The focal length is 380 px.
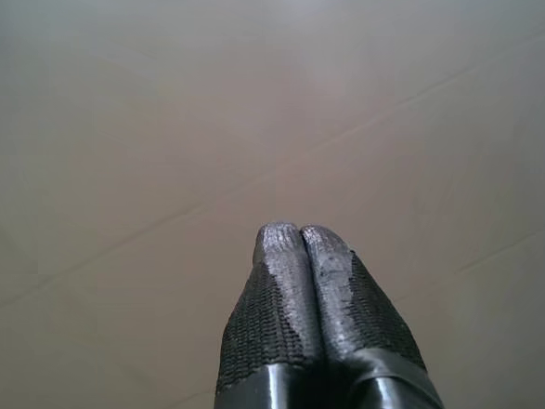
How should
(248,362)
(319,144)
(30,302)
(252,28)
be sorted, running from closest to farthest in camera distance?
(248,362) < (252,28) < (319,144) < (30,302)

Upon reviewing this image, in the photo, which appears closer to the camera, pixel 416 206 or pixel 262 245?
pixel 262 245

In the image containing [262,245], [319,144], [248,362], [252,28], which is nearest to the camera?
[248,362]

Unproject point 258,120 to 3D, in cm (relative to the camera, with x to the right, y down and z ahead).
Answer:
(-1.2, -7.5, 33.7)

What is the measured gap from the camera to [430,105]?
343 mm

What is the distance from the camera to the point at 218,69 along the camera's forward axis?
0.31 m

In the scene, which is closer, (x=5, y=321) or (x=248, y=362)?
(x=248, y=362)

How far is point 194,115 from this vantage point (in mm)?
330

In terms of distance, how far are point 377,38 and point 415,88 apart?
0.06 metres

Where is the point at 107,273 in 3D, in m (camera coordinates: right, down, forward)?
(-0.186, 0.078, 0.427)

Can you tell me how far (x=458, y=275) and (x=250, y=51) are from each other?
0.37 metres

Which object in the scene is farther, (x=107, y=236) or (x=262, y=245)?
(x=107, y=236)

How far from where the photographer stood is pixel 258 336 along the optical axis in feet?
0.20

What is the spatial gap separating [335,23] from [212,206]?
0.20m

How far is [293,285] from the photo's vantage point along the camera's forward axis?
0.07 meters

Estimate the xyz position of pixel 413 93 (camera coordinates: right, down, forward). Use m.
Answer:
(0.127, -0.100, 0.335)

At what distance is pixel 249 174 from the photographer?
365mm

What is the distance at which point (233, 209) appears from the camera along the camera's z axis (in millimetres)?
386

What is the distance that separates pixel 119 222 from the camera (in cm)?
39.1

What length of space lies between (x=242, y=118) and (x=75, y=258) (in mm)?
246

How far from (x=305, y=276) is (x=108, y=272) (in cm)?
40.9

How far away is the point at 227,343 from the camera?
6.3 centimetres

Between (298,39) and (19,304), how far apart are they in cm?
43.0
